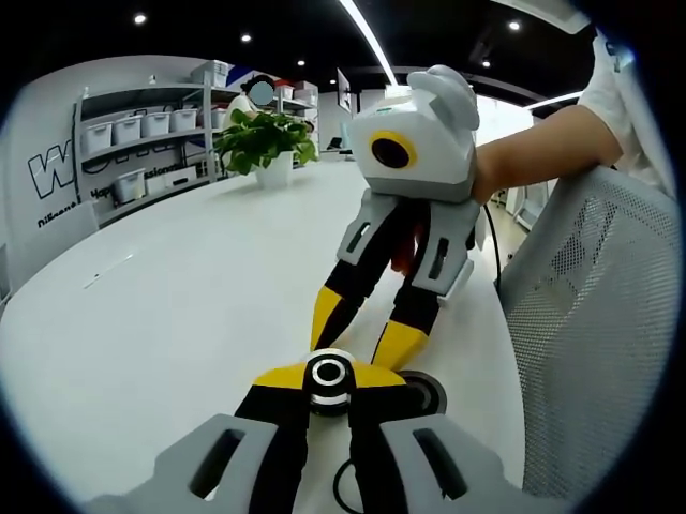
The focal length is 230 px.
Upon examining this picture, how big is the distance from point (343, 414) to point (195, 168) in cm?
297.5

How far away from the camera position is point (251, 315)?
19.0 centimetres

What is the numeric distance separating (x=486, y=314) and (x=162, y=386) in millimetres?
286

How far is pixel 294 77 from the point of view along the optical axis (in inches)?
141.52

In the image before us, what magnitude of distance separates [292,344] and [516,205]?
4.627m

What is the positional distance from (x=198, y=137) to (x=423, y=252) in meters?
2.938

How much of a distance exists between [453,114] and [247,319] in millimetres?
219

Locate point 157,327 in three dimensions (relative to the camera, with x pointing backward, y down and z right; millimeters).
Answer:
(-165, 66, -178)

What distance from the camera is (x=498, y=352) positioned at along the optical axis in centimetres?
13.8

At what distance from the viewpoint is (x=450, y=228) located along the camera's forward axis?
12.5 cm

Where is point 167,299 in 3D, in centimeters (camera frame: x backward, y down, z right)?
(-20.4, 4.5, -19.4)

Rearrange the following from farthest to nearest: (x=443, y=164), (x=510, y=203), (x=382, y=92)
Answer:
(x=382, y=92) → (x=510, y=203) → (x=443, y=164)

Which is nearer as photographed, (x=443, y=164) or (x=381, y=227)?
(x=443, y=164)

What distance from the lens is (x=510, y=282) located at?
0.206 metres

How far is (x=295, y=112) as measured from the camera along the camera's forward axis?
3862 mm

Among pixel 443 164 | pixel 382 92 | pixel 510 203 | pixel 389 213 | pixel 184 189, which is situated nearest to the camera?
pixel 443 164

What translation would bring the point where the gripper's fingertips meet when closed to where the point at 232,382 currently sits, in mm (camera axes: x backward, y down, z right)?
(-12, 26, -76)

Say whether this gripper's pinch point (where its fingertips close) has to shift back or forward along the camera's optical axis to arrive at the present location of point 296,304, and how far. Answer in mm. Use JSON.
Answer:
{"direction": "forward", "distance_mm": 89}

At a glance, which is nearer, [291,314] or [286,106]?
[291,314]

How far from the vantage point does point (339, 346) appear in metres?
0.161

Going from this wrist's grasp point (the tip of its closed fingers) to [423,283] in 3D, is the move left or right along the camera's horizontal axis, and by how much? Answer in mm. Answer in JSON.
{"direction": "right", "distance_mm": 45}

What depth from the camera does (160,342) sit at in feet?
0.488

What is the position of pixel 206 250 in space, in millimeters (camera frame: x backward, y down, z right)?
(-315, -16, -205)

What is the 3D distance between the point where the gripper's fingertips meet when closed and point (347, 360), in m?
0.005

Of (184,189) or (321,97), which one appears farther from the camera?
(321,97)

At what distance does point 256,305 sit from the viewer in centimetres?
20.2

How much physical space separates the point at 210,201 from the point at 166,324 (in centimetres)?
58.6
